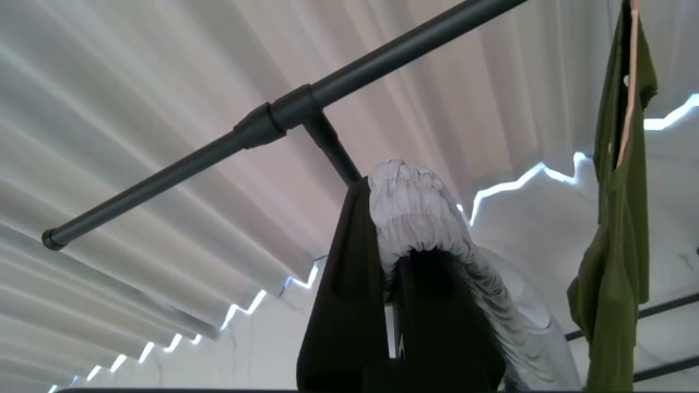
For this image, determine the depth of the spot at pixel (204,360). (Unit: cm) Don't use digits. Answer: One hundred sixty-seven centimetres.
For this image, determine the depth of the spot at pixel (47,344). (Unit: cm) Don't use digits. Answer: One hundred sixty-five centimetres.
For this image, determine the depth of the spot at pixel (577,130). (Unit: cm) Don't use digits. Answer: One hundred thirty-one centimetres.
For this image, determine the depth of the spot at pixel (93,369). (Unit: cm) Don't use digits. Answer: One hundred ninety centimetres.
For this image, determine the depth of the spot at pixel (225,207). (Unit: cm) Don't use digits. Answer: One hundred thirty-three centimetres.
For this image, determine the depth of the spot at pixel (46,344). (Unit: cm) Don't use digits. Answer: One hundred sixty-five centimetres.
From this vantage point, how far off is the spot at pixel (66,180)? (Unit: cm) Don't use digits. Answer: One hundred twelve centimetres.
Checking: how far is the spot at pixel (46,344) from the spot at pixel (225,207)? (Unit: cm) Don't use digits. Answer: One hundred twenty centimetres.
